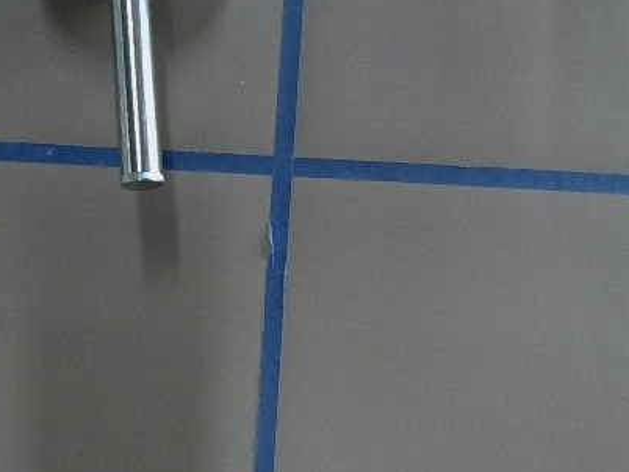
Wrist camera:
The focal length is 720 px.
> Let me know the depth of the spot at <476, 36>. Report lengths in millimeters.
Estimated at 366 mm.
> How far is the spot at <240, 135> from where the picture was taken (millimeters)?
Looks like 362 mm.
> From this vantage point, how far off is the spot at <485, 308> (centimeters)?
Maybe 36.1 cm.
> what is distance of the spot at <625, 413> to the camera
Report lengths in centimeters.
About 36.0 cm from the camera.
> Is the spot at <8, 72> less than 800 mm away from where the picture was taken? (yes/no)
Yes
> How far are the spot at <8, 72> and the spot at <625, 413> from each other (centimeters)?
35.1 cm
